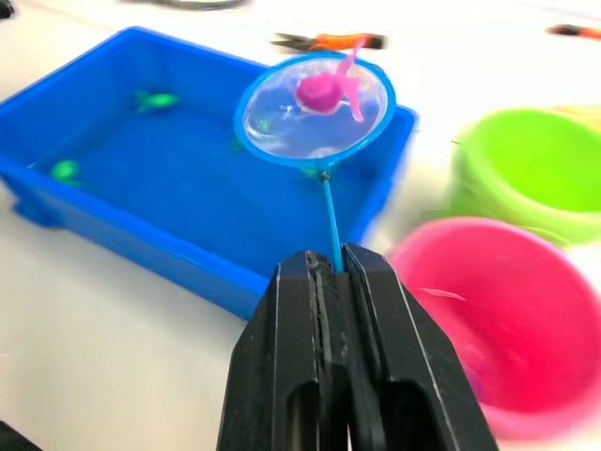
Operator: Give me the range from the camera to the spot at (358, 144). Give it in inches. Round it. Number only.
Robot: 7
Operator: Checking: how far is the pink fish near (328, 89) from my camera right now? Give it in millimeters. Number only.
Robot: 188
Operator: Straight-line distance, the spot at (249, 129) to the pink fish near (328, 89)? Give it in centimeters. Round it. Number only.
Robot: 4
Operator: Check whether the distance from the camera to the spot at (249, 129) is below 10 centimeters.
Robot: nope
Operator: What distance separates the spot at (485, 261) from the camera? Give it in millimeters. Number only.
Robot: 224
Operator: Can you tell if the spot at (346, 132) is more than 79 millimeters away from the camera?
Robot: yep
